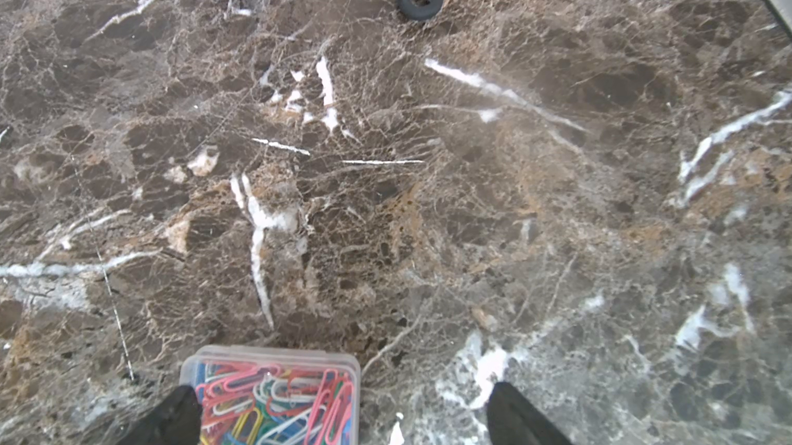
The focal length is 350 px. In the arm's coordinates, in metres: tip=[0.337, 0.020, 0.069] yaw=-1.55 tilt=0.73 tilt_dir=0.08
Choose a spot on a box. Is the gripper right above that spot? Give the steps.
Box: pixel (278, 397)
Where the gripper would land: (351, 378)
Gap right in the picture ~ -0.028 m
Gap up in the picture ~ -0.006 m
Picture right, in the arm's axes = (cos(yaw), sin(yaw)) = (cos(-1.55), sin(-1.55)) = (0.021, -1.000)
Picture up, in the arm's axes = (-sin(yaw), cos(yaw)) = (1.000, 0.021)
Move = gap right * picture right + gap up * picture up = -0.028 * (0.021, -1.000) + (-0.006) * (1.000, 0.021) = (-0.007, 0.028) m
Target = tip + move = (0.337, 0.020) + (-0.007, 0.028) = (0.330, 0.048) m
Length of the move = sqrt((-0.007)**2 + 0.028**2) = 0.029 m
Lined up (within 0.02 m)? 0.029 >= 0.02, so no
